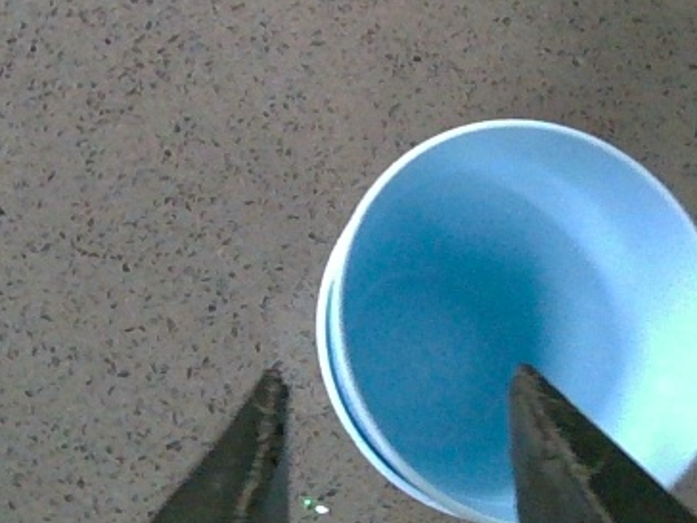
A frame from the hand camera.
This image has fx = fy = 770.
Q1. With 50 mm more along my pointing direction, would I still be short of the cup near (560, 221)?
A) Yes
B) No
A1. A

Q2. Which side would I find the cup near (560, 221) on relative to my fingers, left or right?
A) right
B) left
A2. A

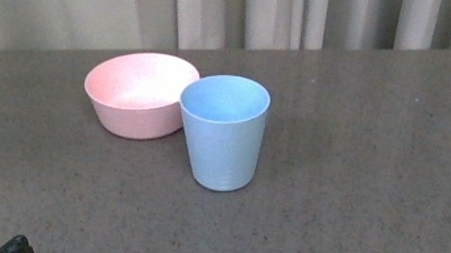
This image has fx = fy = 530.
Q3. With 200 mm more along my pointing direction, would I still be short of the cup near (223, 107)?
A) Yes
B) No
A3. A

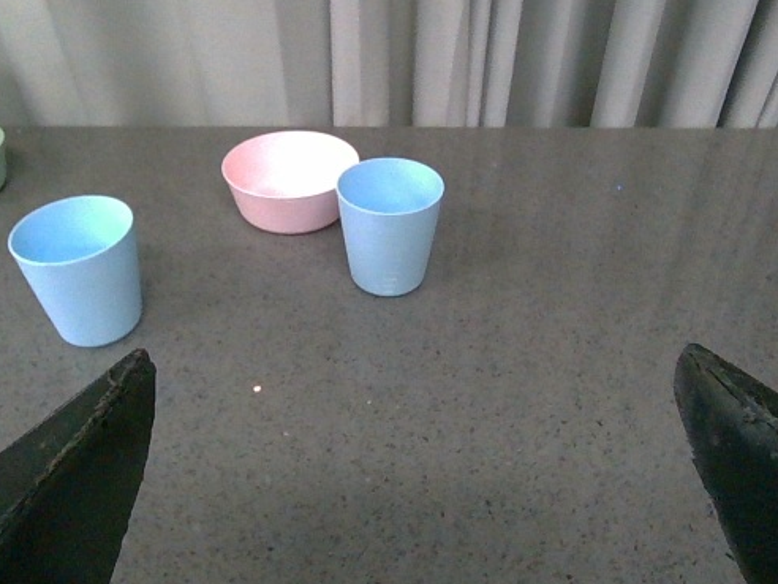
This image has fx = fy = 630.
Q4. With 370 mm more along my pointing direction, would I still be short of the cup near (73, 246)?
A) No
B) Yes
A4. A

